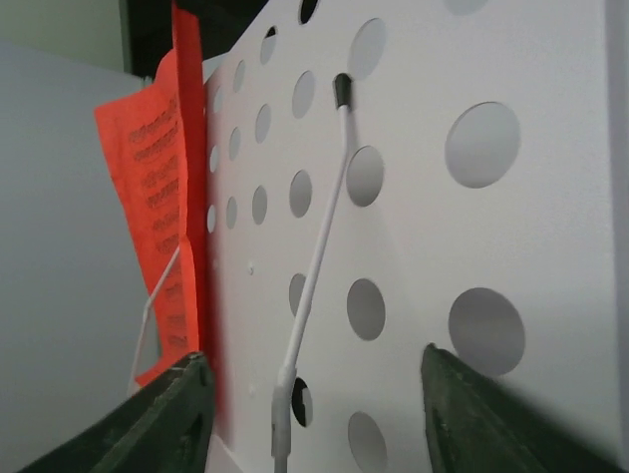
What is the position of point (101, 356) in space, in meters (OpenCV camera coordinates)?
(-0.456, 0.257, 0.829)

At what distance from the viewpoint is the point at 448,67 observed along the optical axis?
0.099 metres

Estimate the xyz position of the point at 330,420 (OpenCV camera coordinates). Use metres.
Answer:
(0.006, 0.066, 0.140)

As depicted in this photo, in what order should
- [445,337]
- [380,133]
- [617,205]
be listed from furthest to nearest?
[380,133] > [445,337] > [617,205]

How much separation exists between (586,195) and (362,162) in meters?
0.069

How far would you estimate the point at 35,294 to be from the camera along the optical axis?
726 millimetres

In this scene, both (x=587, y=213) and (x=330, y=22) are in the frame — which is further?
(x=330, y=22)

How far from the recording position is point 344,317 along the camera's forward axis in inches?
5.26

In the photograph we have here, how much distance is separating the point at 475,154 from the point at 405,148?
0.024 meters

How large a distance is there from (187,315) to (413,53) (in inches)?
7.75

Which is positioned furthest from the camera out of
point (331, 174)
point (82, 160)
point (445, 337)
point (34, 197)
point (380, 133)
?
point (82, 160)

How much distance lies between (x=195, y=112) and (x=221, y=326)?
0.151m

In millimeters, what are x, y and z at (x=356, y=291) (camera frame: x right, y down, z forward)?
(14, 18, 128)

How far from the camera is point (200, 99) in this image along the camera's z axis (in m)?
0.286

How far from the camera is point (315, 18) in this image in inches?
6.26

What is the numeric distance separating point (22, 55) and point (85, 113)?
0.133 meters

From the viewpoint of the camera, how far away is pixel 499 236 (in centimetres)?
8.5

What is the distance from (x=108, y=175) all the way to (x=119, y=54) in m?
0.320

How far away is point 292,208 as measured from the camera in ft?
0.561

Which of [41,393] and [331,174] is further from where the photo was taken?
[41,393]

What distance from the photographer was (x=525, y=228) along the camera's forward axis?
8.0 cm

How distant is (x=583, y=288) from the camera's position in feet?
0.231

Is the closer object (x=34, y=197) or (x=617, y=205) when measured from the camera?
(x=617, y=205)
